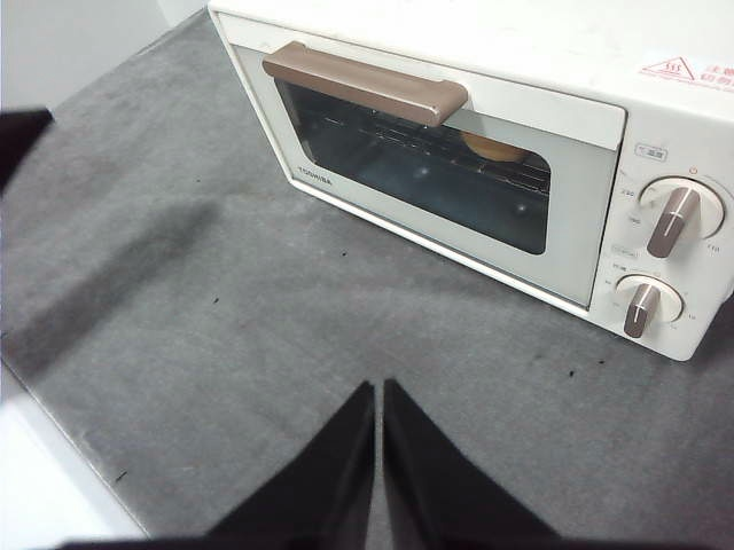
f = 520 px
Q1. Please tell me the depth of the surface at (502, 504) as seen from the camera.
A1. It's roughly 7.3 cm from the lens.

Q2. is the camera less than 16 cm away from the surface at (470, 38)
(yes/no)
A2. No

Q3. Estimate the distance between the camera and the surface at (112, 362).
A3. 46.3 cm from the camera.

